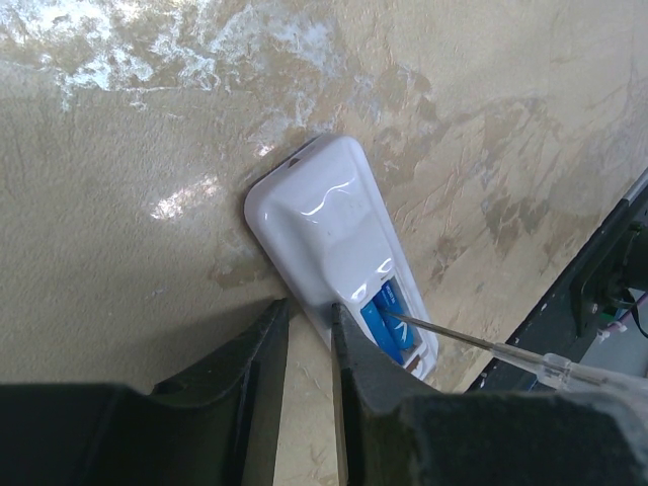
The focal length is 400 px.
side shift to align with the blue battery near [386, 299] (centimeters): 3.1 right
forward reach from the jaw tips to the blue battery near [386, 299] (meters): 0.011
